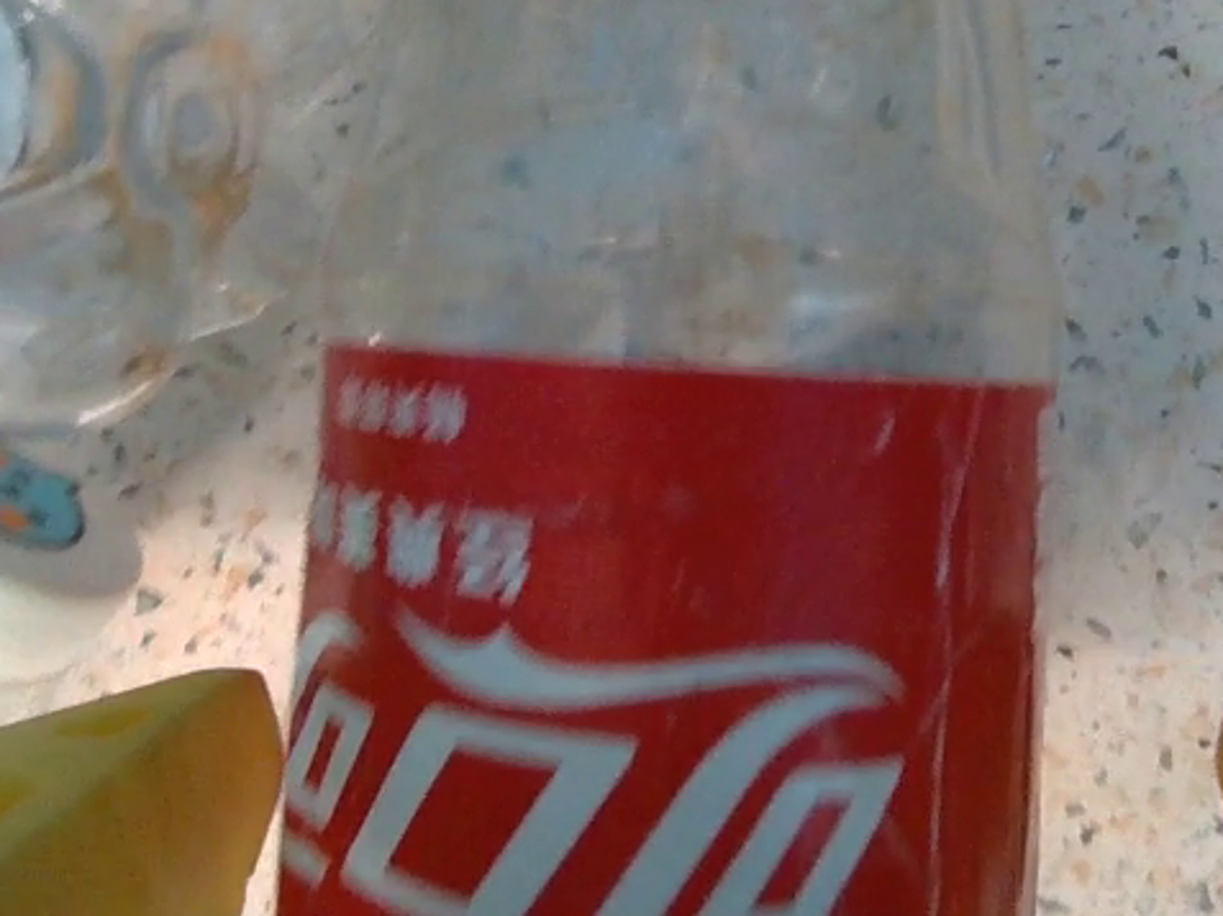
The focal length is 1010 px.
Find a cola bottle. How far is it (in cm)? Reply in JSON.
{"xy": [678, 493], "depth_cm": 5.9}
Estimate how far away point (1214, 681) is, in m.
0.117
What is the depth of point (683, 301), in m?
0.122
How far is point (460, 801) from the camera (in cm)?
6.1
